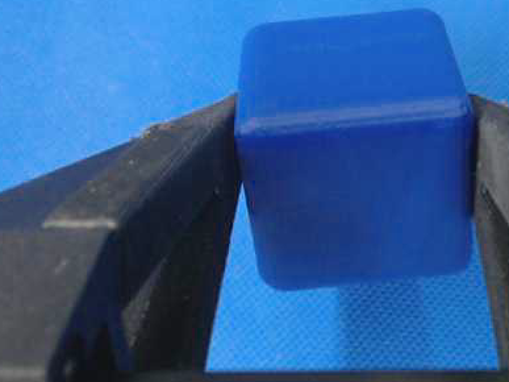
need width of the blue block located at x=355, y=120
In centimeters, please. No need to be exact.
Roughly 4 centimeters.
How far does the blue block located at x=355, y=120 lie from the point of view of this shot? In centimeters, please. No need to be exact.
The blue block located at x=355, y=120 sits about 13 centimeters away.
